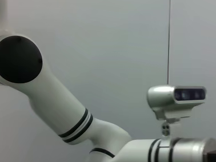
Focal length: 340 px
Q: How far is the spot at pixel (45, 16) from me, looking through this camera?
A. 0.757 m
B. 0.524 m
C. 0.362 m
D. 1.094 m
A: A.
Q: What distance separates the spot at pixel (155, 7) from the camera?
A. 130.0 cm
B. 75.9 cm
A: B.
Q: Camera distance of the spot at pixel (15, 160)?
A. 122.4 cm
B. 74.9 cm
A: B.
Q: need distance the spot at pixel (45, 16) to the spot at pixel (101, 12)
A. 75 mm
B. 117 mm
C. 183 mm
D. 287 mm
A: B.
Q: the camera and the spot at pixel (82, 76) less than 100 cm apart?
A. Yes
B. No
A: A.
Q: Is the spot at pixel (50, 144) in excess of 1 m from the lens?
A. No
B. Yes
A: A.
